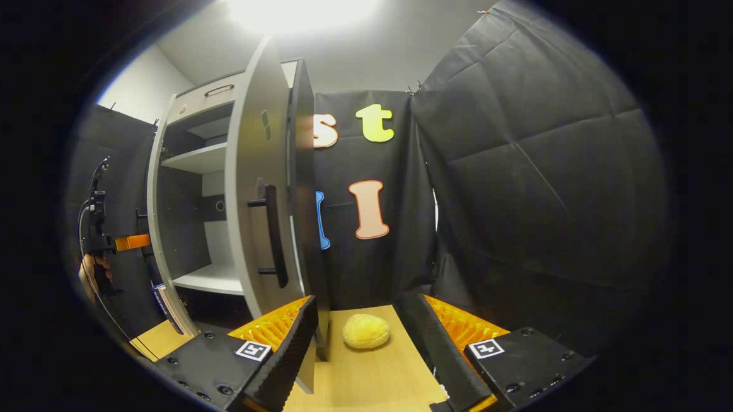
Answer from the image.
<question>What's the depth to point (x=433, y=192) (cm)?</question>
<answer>~97.4 centimeters</answer>
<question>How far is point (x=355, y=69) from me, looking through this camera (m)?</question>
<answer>~1.098 meters</answer>
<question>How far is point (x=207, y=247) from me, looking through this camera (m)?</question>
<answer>~0.601 meters</answer>
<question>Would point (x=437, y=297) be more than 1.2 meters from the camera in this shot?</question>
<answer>no</answer>
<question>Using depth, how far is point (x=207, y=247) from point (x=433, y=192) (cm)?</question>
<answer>~106.6 centimeters</answer>
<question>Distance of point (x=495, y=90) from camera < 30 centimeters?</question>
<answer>no</answer>
